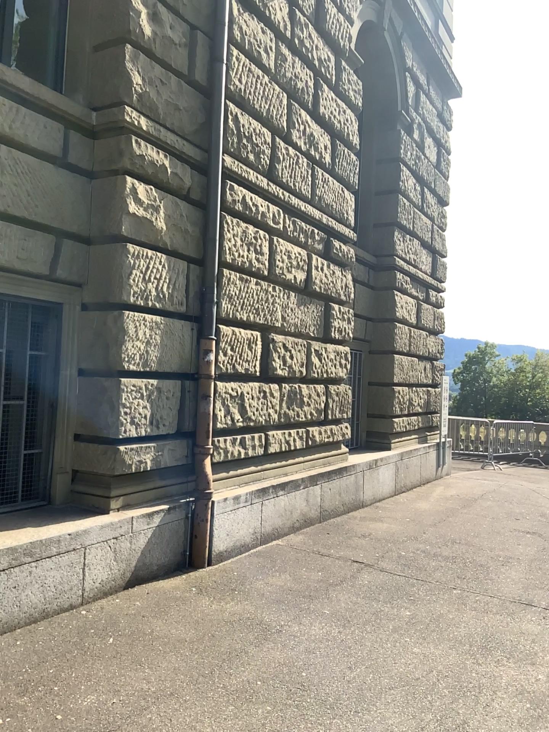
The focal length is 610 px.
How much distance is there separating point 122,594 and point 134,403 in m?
1.39

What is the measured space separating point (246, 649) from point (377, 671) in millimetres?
773

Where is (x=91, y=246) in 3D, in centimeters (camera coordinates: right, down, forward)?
(-139, -86, 467)

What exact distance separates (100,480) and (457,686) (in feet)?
9.07

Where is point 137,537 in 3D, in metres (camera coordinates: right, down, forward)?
(-1.01, 1.33, 4.53)

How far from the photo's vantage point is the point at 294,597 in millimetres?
4516

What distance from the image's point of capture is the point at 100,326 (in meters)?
4.68

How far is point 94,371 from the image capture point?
15.2 ft

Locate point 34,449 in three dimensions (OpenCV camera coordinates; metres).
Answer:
(-1.76, 0.67, 4.51)

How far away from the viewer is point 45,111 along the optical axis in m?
4.35

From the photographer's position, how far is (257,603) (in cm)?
434

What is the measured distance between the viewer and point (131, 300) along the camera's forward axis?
473 cm

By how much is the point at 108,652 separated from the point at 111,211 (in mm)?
3092

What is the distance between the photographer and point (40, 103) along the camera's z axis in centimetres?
431

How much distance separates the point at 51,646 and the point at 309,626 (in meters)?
1.61

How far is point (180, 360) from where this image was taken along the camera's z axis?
4996 millimetres

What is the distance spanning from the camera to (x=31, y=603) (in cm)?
378
